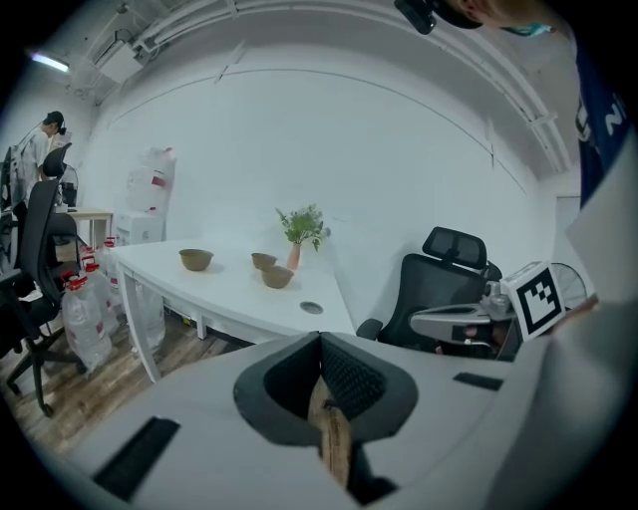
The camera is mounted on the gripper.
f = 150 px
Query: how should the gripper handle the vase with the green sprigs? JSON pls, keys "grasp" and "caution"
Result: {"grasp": "close gently around the body of the vase, below the foliage", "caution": "keep it upright and move slowly, it's top-heavy and may be breakable"}
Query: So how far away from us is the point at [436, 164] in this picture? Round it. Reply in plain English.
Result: From the lens, the point at [436, 164] is about 0.78 meters away.
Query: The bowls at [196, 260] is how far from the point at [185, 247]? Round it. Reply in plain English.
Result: The vector from the point at [185, 247] to the bowls at [196, 260] has a length of 0.35 meters.
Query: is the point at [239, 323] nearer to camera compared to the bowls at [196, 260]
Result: Yes.
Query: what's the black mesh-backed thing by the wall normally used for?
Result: It's an office chair, used for sitting at a desk.
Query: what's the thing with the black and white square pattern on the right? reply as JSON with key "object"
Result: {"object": "fiducial marker"}
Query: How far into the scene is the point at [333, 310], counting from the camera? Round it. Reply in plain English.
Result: The point at [333, 310] sits 0.43 meters from the camera.
